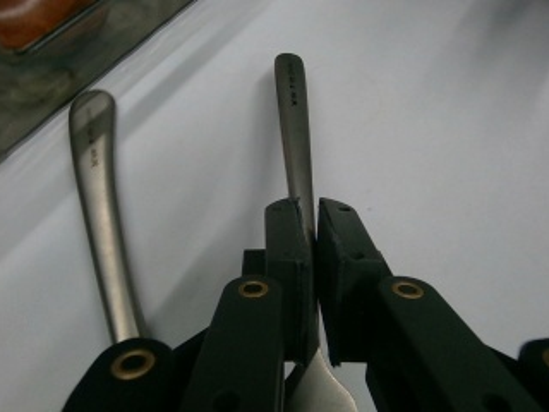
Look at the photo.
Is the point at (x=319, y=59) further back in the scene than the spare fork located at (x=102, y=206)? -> Yes
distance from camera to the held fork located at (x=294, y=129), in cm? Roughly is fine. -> 13
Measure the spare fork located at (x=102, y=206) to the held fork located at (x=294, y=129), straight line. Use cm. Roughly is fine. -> 8
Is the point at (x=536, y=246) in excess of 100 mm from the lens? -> Yes
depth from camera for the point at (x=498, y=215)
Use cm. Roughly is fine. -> 16
